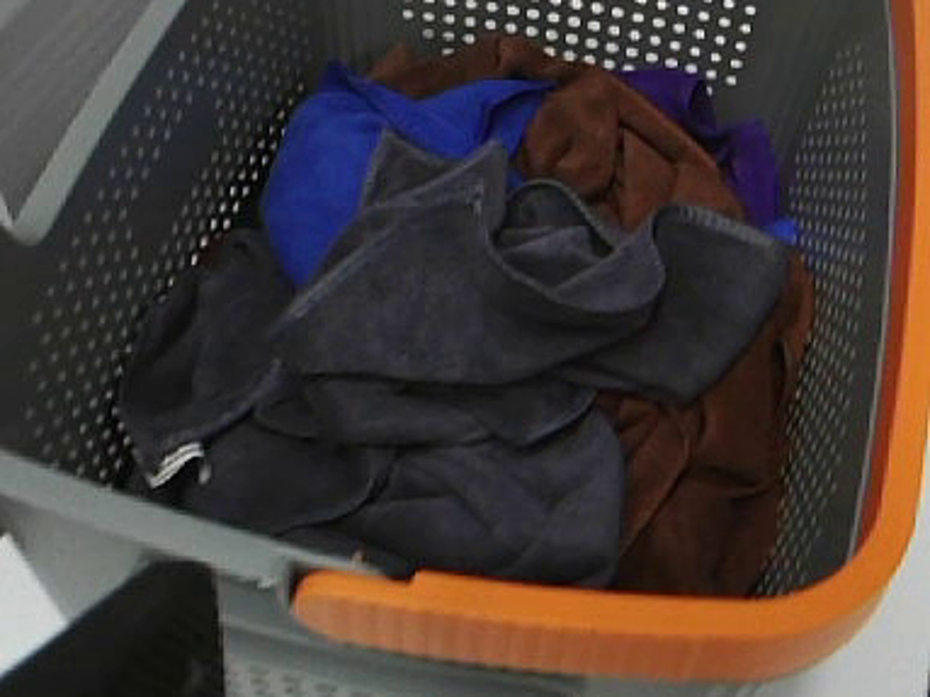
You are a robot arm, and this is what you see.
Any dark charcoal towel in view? yes
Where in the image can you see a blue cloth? [350, 154]
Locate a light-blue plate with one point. no light-blue plate in this image
